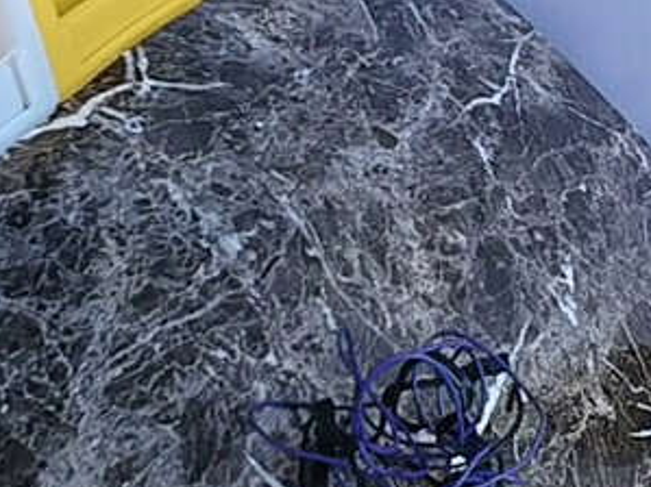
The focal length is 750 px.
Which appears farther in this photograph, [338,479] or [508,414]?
[508,414]

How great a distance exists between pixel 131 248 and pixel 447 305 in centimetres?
15.5

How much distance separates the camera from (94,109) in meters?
0.308

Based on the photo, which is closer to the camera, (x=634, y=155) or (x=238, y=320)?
(x=238, y=320)

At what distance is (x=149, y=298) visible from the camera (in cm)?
27.1

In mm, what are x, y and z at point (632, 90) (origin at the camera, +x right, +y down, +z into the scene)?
(298, -143, 670)

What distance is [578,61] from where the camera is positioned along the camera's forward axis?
0.684 meters

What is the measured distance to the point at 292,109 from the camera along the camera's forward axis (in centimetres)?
37.7

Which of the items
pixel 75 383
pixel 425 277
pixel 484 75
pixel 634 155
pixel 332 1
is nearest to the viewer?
pixel 75 383

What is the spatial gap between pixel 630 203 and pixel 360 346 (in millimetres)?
307

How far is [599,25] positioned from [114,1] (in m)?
0.519

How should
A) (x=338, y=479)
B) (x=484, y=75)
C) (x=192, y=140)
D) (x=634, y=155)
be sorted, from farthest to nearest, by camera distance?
(x=634, y=155) → (x=484, y=75) → (x=192, y=140) → (x=338, y=479)

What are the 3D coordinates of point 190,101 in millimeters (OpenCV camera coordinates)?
(-63, -67, 342)

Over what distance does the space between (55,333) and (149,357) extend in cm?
3.5

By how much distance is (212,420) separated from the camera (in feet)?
0.841

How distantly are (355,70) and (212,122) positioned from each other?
0.395ft

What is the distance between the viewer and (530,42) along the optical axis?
592mm

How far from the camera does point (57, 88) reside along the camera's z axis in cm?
25.8

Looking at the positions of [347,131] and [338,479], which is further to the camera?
[347,131]

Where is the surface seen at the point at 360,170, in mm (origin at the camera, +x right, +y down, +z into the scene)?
(18, -37, 376)

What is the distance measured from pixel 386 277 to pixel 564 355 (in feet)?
0.380

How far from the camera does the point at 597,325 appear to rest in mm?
414

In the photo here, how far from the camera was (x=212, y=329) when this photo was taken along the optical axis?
0.911 feet
